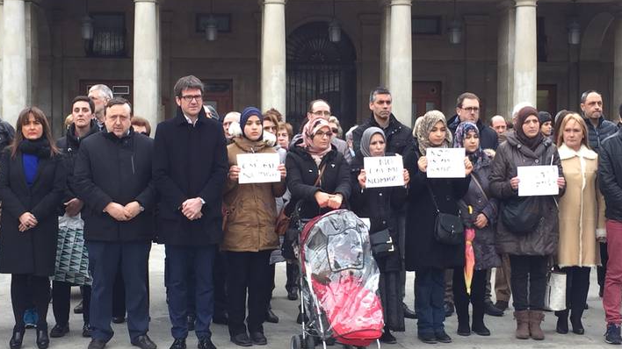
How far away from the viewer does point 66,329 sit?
328 inches

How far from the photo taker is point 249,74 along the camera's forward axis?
2494cm

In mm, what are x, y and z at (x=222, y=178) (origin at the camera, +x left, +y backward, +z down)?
(799, -7533, 36)

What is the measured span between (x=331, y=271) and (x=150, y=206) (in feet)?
5.91

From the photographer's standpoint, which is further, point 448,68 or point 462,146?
point 448,68

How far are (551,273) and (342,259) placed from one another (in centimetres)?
253

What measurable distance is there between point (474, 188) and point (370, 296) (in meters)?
2.17

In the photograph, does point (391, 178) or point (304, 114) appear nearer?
point (391, 178)

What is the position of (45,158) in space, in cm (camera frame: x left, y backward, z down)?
(249, -780, -15)

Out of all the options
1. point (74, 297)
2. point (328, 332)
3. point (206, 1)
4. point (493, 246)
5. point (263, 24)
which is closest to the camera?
point (328, 332)

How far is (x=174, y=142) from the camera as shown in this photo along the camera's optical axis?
7.51 m

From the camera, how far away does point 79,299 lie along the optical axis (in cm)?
1031

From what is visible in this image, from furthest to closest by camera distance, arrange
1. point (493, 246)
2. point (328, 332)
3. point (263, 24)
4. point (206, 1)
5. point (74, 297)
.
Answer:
point (206, 1)
point (263, 24)
point (74, 297)
point (493, 246)
point (328, 332)

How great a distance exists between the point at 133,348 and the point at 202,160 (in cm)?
192

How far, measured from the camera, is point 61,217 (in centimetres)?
841

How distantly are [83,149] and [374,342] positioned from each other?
3227 mm

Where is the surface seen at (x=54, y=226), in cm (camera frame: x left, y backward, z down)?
(242, -784, 49)

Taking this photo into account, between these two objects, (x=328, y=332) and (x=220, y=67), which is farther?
(x=220, y=67)

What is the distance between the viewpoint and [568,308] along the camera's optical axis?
866 cm

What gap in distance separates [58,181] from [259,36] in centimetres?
1757

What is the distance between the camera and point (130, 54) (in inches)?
967

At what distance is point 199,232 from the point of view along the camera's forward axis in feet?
24.7

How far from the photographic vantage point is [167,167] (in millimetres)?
7480
